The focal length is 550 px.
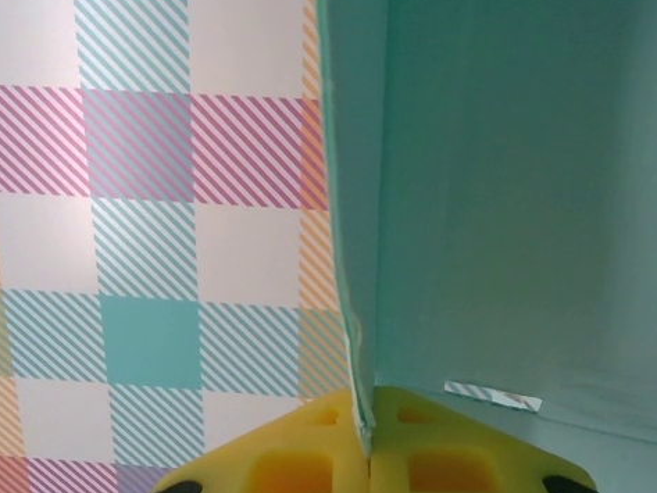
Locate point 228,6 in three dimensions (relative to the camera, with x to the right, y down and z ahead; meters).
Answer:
(-0.074, -0.179, 0.400)

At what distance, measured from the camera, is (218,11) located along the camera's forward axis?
403 millimetres

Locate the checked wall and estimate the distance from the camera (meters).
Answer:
[111,157], 0.449 meters

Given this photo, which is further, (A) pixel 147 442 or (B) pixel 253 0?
(A) pixel 147 442

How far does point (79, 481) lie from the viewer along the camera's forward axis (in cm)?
55.8

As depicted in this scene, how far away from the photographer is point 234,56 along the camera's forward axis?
1.349 ft

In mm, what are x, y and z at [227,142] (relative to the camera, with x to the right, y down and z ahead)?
(-80, -82, 433)

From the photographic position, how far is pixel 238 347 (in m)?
0.490

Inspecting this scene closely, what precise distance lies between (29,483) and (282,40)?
49.2cm

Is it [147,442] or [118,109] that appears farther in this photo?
[147,442]

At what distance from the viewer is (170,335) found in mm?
495

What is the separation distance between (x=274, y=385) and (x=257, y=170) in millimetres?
194

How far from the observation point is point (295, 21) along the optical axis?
1.305 ft

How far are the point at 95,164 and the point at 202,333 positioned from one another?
0.551 feet

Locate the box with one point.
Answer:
[582,157]

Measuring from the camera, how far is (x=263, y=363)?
0.492m

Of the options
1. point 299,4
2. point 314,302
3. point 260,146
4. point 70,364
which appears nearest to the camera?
point 299,4

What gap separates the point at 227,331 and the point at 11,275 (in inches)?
7.65

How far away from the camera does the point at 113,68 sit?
426 millimetres
